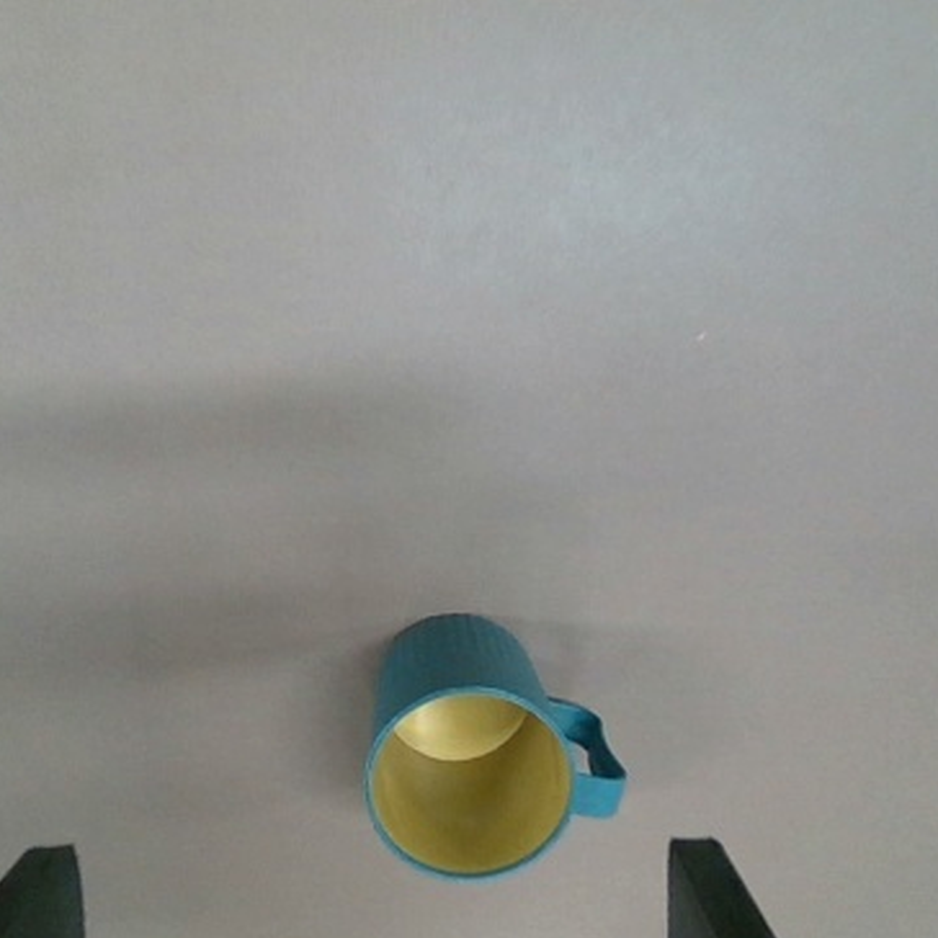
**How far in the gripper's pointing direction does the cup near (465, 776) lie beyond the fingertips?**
28.3 cm.

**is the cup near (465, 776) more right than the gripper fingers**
Yep.

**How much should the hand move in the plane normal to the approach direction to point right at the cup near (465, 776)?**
Right: 2.4 cm, down: 10.2 cm.

